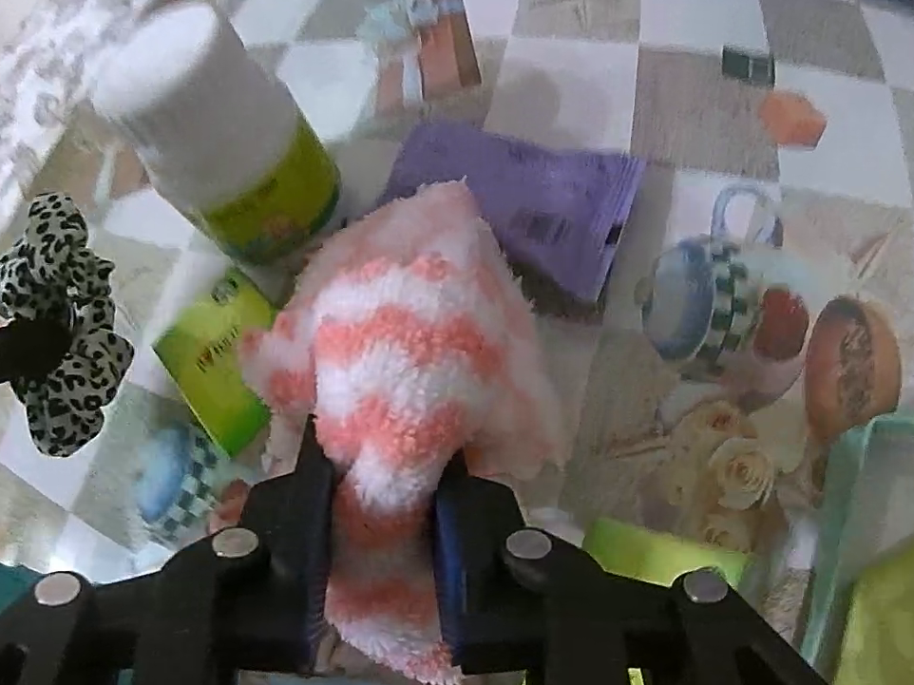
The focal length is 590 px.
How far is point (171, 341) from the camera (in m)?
0.213
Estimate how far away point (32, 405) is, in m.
0.187
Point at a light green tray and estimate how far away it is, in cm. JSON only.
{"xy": [847, 503], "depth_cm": 10.9}
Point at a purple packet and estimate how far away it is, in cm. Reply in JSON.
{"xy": [534, 199], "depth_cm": 19.0}
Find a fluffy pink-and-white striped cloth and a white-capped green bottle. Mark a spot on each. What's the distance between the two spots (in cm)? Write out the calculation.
Fluffy pink-and-white striped cloth: at (410, 341), depth: about 9.3 cm
White-capped green bottle: at (220, 142), depth: about 17.3 cm
Offset in the image plane: about 7.4 cm
Depth offset = 17.3 - 9.3 = 8.0 cm
Straight-line distance = sqrt(offset in the image plane^2 + depth offset^2) = sqrt(7.4^2 + 8.0^2) = 10.9 cm
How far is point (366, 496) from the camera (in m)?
0.092
